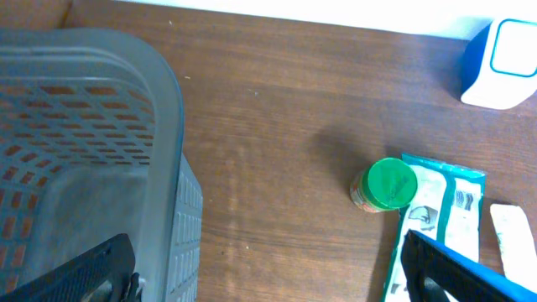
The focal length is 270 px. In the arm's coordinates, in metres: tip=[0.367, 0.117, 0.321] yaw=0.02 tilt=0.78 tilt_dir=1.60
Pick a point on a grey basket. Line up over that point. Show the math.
Grey basket: at (97, 180)
Spot straight below the gripper: (269, 243)
Offset right in the picture ≈ -0.263 m
Offset up in the picture ≈ 0.088 m
Picture right, in the arm's axes = (cos(yaw), sin(yaw)) = (cos(0.02), sin(0.02)) = (1.000, 0.020)
Picture up, in the arm's axes = (-sin(yaw), cos(yaw)) = (-0.020, 1.000)
Move = offset right × picture right + offset up × picture up = -0.263 × (1.000, 0.020) + 0.088 × (-0.020, 1.000) = (-0.265, 0.083) m
New position = tip + move = (0.367, 0.117) + (-0.265, 0.083) = (0.102, 0.200) m
Length of the move = √((-0.265)² + 0.083²) = 0.278 m
Already lined up (within 0.02 m)? 0.278 ≥ 0.02, so no
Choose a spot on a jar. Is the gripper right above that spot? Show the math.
Jar: at (384, 184)
Spot straight below the gripper: (269, 243)
Offset right in the picture ≈ 0.151 m
Offset up in the picture ≈ 0.074 m
Picture right, in the arm's axes = (cos(yaw), sin(yaw)) = (cos(0.02), sin(0.02)) = (1.000, 0.020)
Picture up, in the arm's axes = (-sin(yaw), cos(yaw)) = (-0.020, 1.000)
Move = offset right × picture right + offset up × picture up = 0.151 × (1.000, 0.020) + 0.074 × (-0.020, 1.000) = (0.150, 0.077) m
New position = tip + move = (0.367, 0.117) + (0.150, 0.077) = (0.517, 0.194) m
Length of the move = √(0.150² + 0.077²) = 0.169 m
Lined up (within 0.02 m)? 0.169 ≥ 0.02, so no
